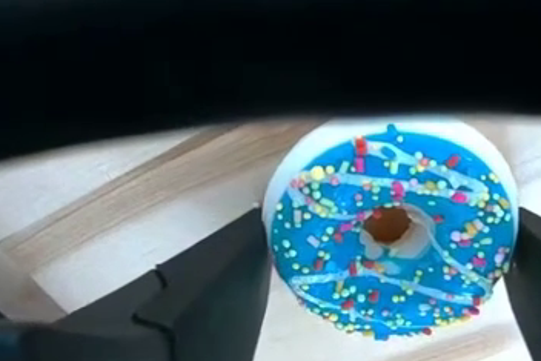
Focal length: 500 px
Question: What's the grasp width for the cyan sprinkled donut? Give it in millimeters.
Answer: 46

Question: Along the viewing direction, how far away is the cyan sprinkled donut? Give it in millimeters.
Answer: 89

